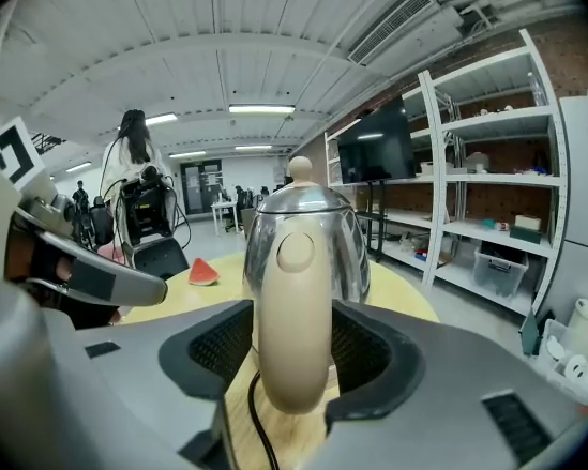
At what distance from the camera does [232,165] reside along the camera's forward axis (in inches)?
190.74

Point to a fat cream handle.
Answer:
(292, 315)

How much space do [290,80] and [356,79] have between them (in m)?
1.15

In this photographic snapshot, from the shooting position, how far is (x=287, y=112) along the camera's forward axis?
3.02m

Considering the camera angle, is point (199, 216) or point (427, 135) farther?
point (199, 216)

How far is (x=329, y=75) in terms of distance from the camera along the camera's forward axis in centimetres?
193.2

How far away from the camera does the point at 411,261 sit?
4.866 ft

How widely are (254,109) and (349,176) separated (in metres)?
2.05

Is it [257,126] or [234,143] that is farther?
[234,143]

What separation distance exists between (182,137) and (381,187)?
521.8 centimetres

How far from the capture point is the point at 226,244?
3.06m

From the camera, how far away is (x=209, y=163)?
15.422 ft

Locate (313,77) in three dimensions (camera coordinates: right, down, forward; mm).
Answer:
(338, -2543, 1934)

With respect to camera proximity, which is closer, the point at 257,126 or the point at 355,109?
the point at 355,109

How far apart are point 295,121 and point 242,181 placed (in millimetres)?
2515

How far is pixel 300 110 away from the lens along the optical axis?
10.486 feet

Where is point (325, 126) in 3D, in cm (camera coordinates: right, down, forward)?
(79.2, -266.9, 347.4)

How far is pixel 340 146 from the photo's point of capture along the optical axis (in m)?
2.03
